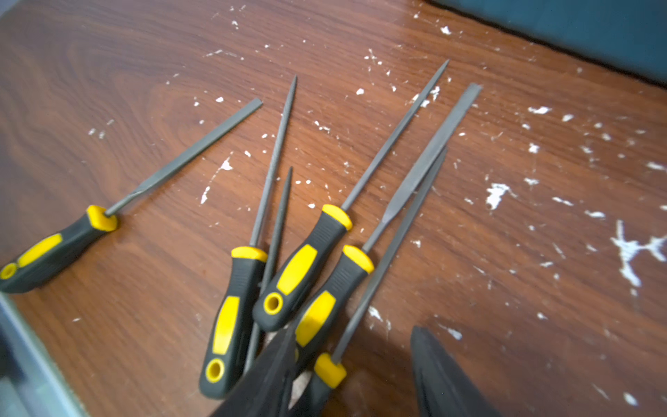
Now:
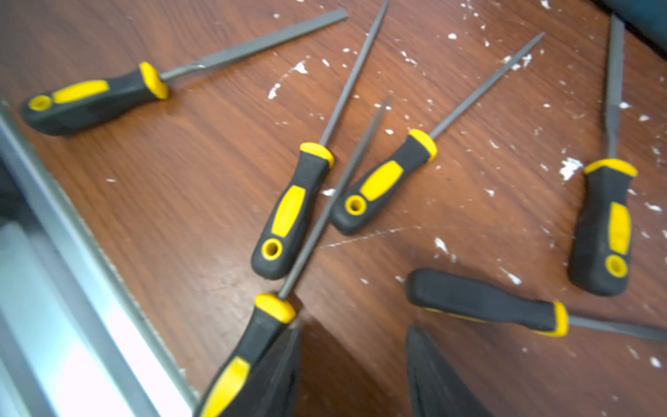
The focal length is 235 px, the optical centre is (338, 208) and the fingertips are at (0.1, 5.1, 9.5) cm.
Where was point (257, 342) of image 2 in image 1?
out of view
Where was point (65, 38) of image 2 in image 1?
[35, 196]
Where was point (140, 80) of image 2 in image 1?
[87, 223]
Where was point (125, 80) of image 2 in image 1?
[76, 227]
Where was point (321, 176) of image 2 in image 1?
[255, 275]
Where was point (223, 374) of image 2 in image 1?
out of view
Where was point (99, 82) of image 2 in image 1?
[53, 236]
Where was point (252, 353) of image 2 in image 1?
out of view
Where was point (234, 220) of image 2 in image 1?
[180, 333]
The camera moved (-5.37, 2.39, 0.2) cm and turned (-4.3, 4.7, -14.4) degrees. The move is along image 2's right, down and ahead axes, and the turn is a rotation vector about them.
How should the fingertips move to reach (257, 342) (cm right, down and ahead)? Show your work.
Match in image 1: out of view, so can't triangulate
Depth ≈ 9.4 cm
Right of the camera ≈ -3.3 cm
Down from the camera ≈ 5.0 cm
Offset = (right, down, depth) - fingertips = (-3.3, 5.0, 9.4) - (0.1, 5.1, 9.5) = (-3.4, -0.1, -0.1) cm
Between the fingers? maybe
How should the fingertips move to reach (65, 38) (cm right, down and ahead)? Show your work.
Match in image 1: (35, 196)
Lens distortion: small
Without the rotation = (35, 196) rotated by (4.3, -4.7, 14.4) degrees = (-12, 87)
Parallax in x = -12 - 65 = -77 px
Pixels from centre = -12 - 338 = -350 px
Depth = (focal length * move right - pixels from centre * move ahead) / parallax = (235 * (-5.37) - (-350) * 0.2) / (-77) = (-1261.95 - (-70)) / (-77) = -1191.95 / (-77) = 15.5 cm
Right of the camera ≈ -18.1 cm
Down from the camera ≈ -10.5 cm
Offset = (right, down, depth) - fingertips = (-18.1, -10.5, 15.5) - (0.1, 5.1, 9.5) = (-18.2, -15.6, 6.0) cm
Between the fingers? no
